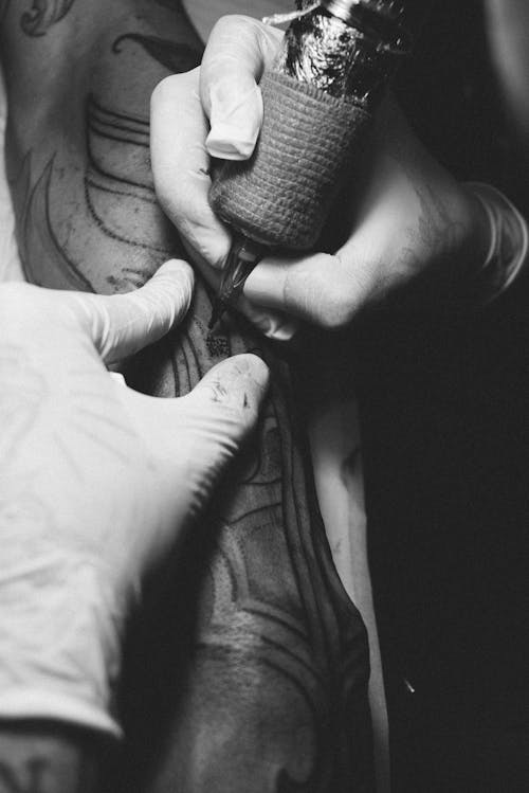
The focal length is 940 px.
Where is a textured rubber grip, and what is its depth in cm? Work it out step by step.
Location: (290, 164)
Endpoints: (252, 238), (326, 94)
Span in pixels = √((326 − 252)² + (238 − 94)²) = 162 px
Physical span ≈ 5.8 cm
Distance from the camera = focal length × physical span / span in pixels = 940 × 5.8 / 162 = 33.7 cm
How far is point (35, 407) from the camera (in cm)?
30.6
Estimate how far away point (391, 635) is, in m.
0.456
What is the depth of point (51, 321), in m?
0.322
